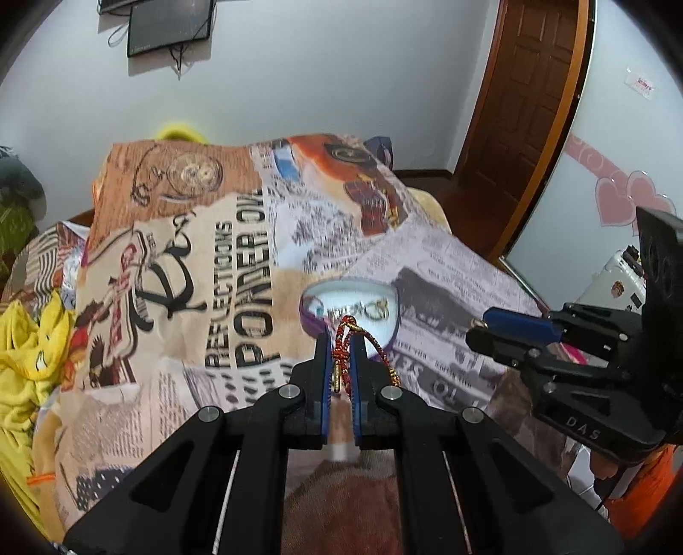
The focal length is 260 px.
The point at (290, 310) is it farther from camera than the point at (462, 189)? no
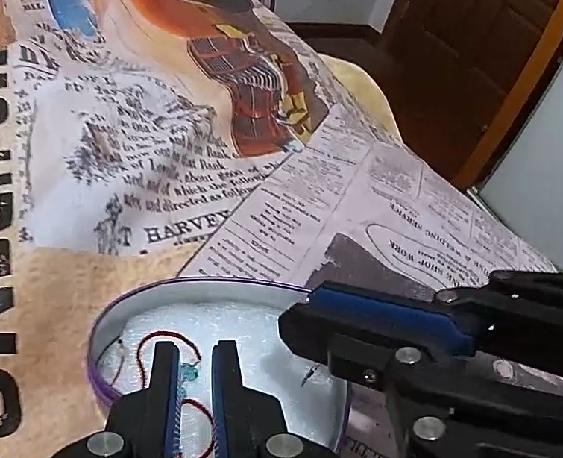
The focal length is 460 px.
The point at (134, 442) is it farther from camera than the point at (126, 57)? no
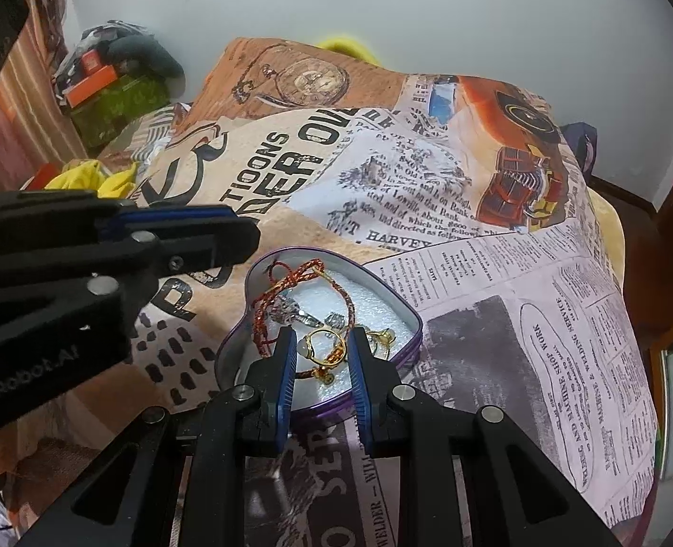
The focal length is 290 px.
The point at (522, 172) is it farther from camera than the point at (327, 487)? yes
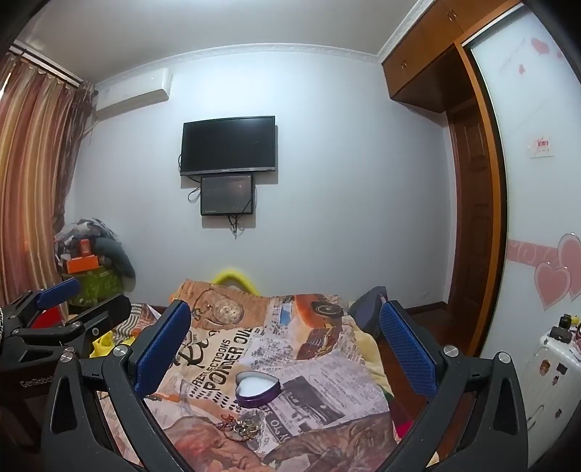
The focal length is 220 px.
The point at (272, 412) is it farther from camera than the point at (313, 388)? no
